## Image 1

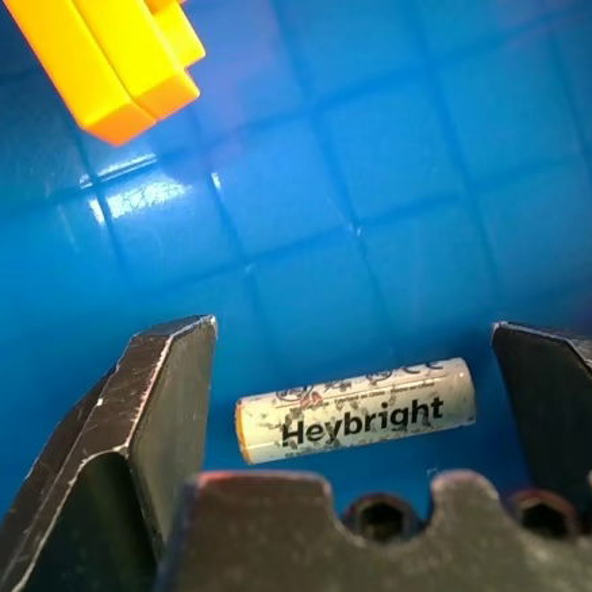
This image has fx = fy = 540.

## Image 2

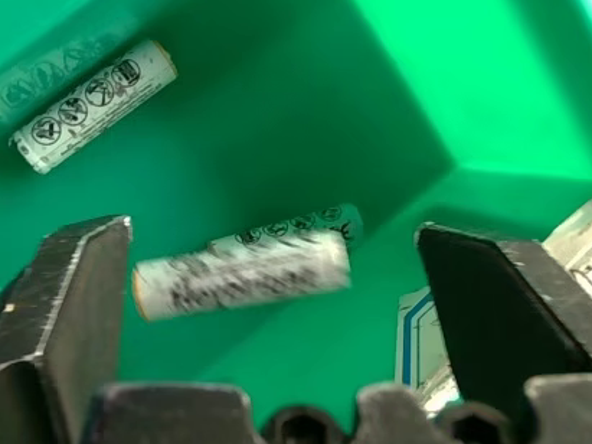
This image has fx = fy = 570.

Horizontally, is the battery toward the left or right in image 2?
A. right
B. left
B. left
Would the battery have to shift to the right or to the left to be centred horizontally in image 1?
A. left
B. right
A. left
